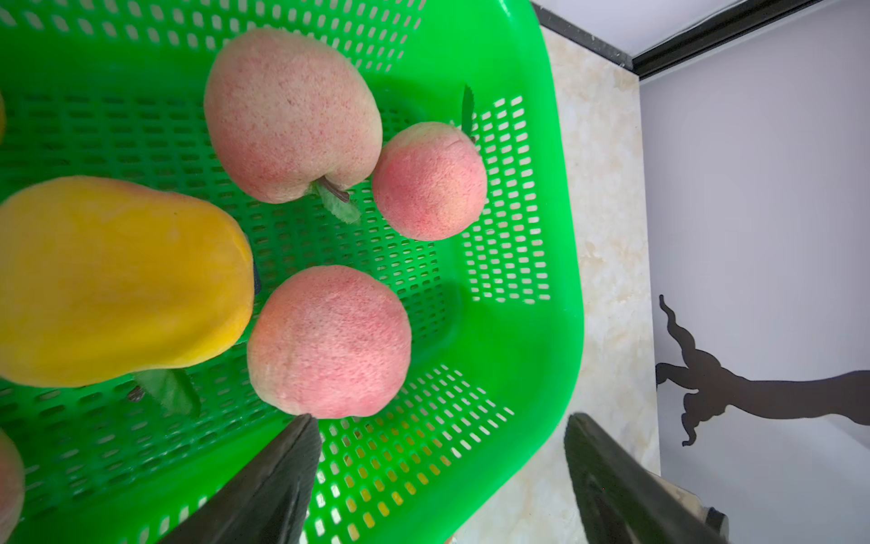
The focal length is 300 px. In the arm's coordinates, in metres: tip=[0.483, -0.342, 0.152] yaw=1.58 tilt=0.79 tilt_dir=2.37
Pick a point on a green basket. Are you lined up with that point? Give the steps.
Green basket: at (104, 66)
Spot straight below the gripper: (368, 386)
Offset right in the picture ≈ -0.104 m
Offset up in the picture ≈ 0.136 m
Picture right, in the arm's axes = (cos(yaw), sin(yaw)) = (cos(1.58), sin(1.58)) = (-0.009, 1.000)
Picture up, in the arm's axes = (-sin(yaw), cos(yaw)) = (-1.000, -0.009)
Move = offset right × picture right + offset up × picture up = -0.104 × (-0.009, 1.000) + 0.136 × (-1.000, -0.009) = (-0.135, -0.105) m
Target = tip + move = (0.483, -0.342) + (-0.135, -0.105) = (0.348, -0.447) m
Distance to move = √((-0.135)² + (-0.105)²) = 0.171 m
Lined up (within 0.02 m)? 0.171 ≥ 0.02, so no
